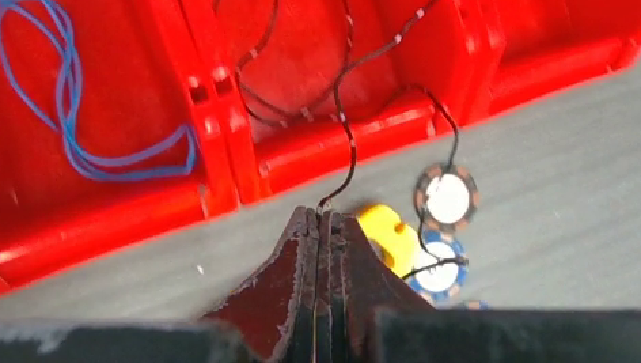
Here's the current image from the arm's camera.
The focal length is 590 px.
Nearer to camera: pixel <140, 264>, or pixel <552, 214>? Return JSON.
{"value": "pixel <140, 264>"}
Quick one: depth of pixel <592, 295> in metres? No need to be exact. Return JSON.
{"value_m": 0.38}
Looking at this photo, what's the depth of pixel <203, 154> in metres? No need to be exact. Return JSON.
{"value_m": 0.24}
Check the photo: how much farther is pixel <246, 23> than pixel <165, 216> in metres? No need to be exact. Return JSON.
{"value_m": 0.04}
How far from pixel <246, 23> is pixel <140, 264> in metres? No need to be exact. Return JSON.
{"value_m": 0.14}
